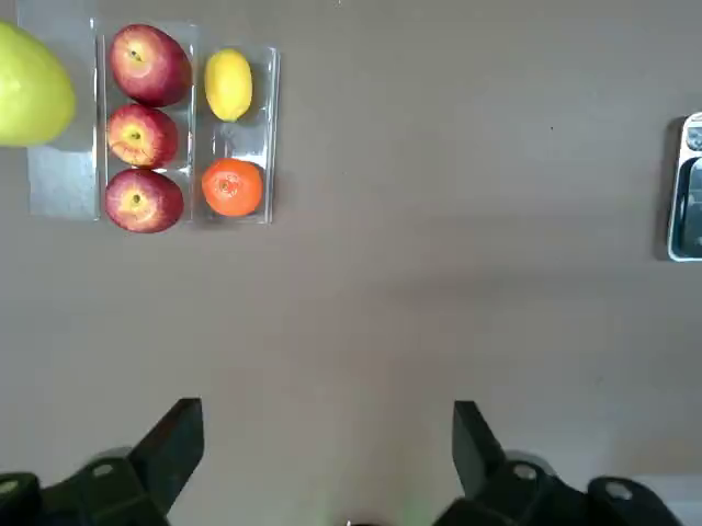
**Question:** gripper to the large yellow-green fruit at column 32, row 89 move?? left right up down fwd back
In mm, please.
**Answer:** left: 290 mm, then up: 185 mm, then forward: 252 mm

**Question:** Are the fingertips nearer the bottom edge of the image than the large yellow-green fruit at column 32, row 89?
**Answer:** yes

